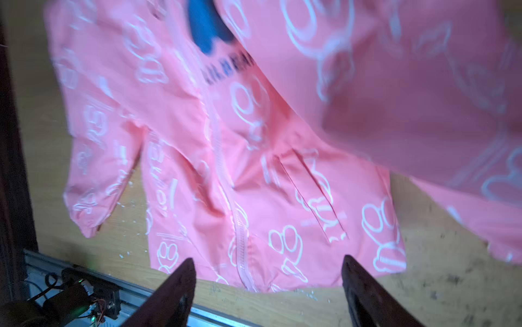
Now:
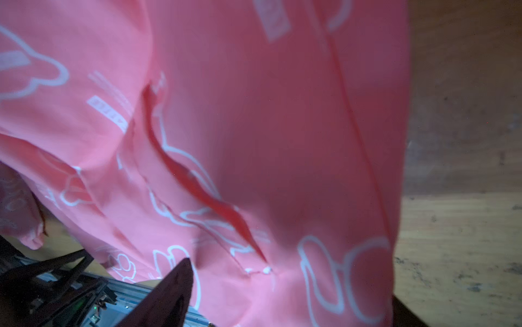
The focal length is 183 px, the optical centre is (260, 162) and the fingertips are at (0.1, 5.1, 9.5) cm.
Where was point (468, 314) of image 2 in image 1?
[433, 321]
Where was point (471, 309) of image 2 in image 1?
[435, 317]
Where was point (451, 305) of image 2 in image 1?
[423, 313]
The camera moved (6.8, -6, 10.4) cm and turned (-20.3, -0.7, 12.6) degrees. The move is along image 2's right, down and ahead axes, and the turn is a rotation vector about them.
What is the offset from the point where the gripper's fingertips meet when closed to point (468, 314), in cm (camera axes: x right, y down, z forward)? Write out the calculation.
In image 1: (433, 321)
Lens distortion: small
Corrected for the turn = (433, 321) rotated by (20.3, 0.7, -12.6) degrees = (427, 200)
Parallax in y = 200 - 314 = -114 px
Pixels from centre = 200 - 162 = 38 px
Depth = (focal length × move down - pixels from centre × move ahead) / parallax = (183 × (-6) - 38 × 10.4) / (-114) = (-1098 - 395.2) / (-114) = -1493.2 / (-114) = 13.1 cm
Right of the camera ≈ 14.9 cm
Down from the camera ≈ 10.1 cm
Offset = (right, down, depth) - fingertips = (14.9, 10.1, 13.1) - (0.1, 5.1, 9.5) = (14.8, 5.0, 3.6) cm
Between the fingers? no
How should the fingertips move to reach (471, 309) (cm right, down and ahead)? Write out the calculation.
In image 1: (435, 317)
Lens distortion: small
Corrected for the turn = (435, 317) rotated by (20.3, 0.7, -12.6) degrees = (429, 197)
Parallax in y = 197 - 309 = -112 px
Pixels from centre = 197 - 162 = 35 px
Depth = (focal length × move down - pixels from centre × move ahead) / parallax = (183 × (-6) - 35 × 10.4) / (-112) = (-1098 - 364) / (-112) = -1462 / (-112) = 13.1 cm
Right of the camera ≈ 15.1 cm
Down from the camera ≈ 9.9 cm
Offset = (right, down, depth) - fingertips = (15.1, 9.9, 13.1) - (0.1, 5.1, 9.5) = (15.0, 4.8, 3.6) cm
Between the fingers? no
